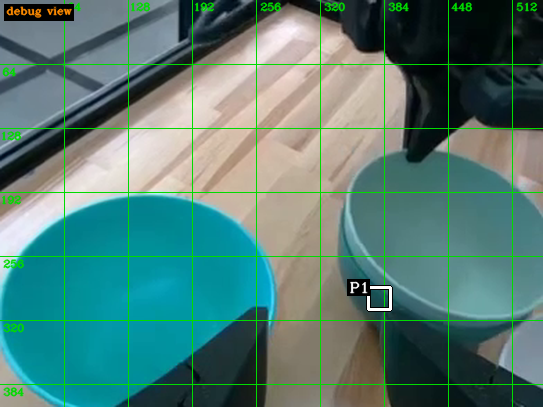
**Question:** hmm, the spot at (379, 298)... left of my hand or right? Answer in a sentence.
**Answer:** From the hand's current position, the spot at (379, 298) is to the right.

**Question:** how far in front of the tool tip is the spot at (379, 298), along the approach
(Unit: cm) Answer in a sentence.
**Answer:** Along where the gripper points, the separation between its tips and the spot at (379, 298) is 16.7 cm.

